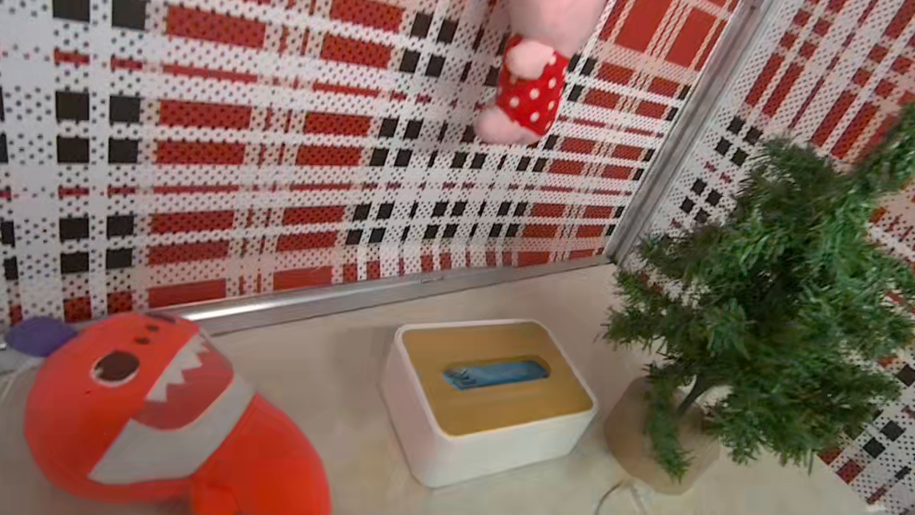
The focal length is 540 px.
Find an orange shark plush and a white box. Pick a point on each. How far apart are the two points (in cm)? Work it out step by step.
Orange shark plush: at (144, 419), depth ≈ 31.1 cm
White box: at (464, 448), depth ≈ 43.3 cm
Offset across the image ≈ 18.6 cm
Depth offset = 43.3 - 31.1 = 12.2 cm
Straight-line distance = sqrt(offset across the image^2 + depth offset^2) = sqrt(18.6^2 + 12.2^2) = 22.2 cm
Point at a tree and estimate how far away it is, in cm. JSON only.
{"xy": [768, 302], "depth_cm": 46.2}
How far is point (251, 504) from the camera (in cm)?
34.6
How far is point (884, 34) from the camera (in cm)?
67.7
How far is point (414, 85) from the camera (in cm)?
53.7
